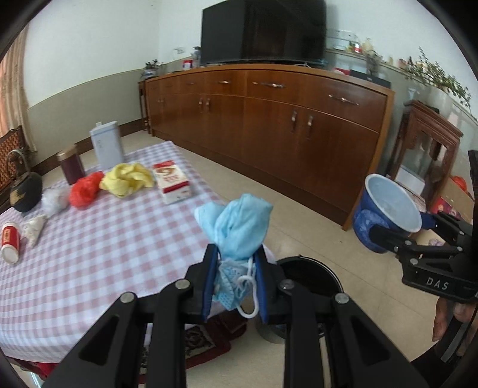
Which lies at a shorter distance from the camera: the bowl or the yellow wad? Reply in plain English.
The closer one is the bowl.
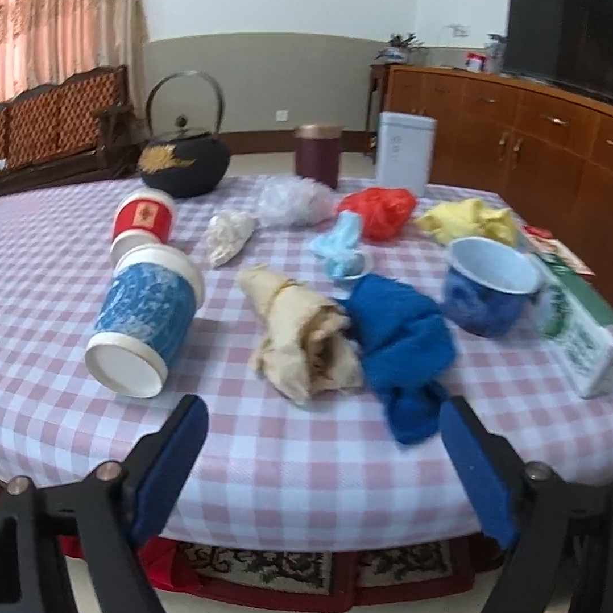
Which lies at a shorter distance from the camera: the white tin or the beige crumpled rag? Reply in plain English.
The closer one is the beige crumpled rag.
